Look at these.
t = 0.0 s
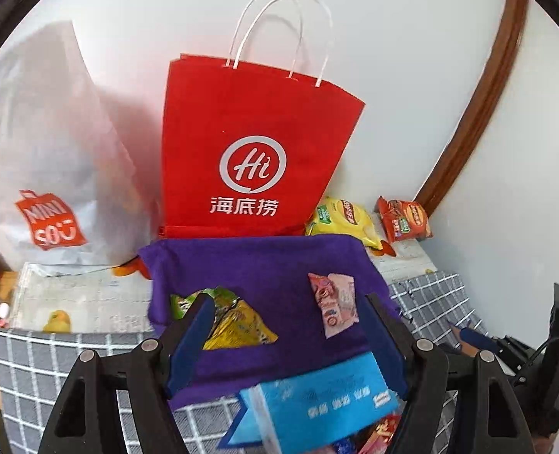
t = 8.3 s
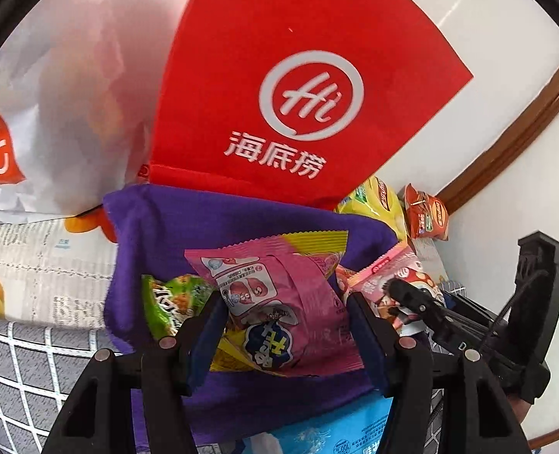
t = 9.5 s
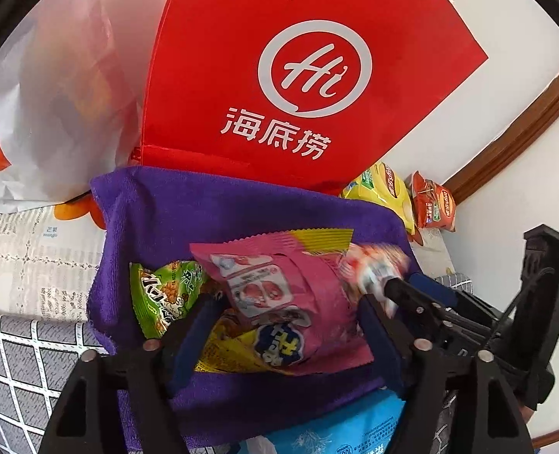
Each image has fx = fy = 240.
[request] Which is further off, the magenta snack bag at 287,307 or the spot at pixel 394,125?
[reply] The spot at pixel 394,125 is further away.
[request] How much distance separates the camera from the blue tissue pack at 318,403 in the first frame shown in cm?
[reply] It's roughly 18.6cm from the lens.
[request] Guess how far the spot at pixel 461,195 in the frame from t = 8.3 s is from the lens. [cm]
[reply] Estimated at 52.7cm.
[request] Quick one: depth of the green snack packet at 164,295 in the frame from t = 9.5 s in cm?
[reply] Its depth is about 13.8cm.
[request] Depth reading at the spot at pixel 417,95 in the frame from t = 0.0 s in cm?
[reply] I'd estimate 40.0cm.
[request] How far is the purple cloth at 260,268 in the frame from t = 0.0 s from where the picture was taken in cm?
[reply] About 36.3cm.
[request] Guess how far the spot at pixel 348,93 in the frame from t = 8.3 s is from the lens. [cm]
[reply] The camera is 16.3cm from the spot at pixel 348,93 in the frame from t = 8.3 s.
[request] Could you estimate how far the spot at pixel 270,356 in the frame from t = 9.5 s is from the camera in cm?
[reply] Roughly 12.5cm.
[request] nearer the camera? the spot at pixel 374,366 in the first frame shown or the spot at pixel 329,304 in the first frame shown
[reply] The spot at pixel 374,366 in the first frame shown is in front.
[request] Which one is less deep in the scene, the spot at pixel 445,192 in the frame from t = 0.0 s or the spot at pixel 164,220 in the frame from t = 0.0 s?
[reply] Going with the spot at pixel 164,220 in the frame from t = 0.0 s.
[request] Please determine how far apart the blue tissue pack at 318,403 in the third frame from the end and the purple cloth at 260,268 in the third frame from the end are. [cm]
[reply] My estimate is 22.0cm.
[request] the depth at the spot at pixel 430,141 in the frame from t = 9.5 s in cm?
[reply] Somewhere near 39.0cm.
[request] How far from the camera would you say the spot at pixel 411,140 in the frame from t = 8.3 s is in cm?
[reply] The spot at pixel 411,140 in the frame from t = 8.3 s sits about 38.1cm away.
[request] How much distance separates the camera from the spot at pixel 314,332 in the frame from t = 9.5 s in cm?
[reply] It's about 12.5cm away.
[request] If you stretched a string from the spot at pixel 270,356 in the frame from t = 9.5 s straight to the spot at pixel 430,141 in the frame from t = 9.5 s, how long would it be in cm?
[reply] Close to 48.1cm.
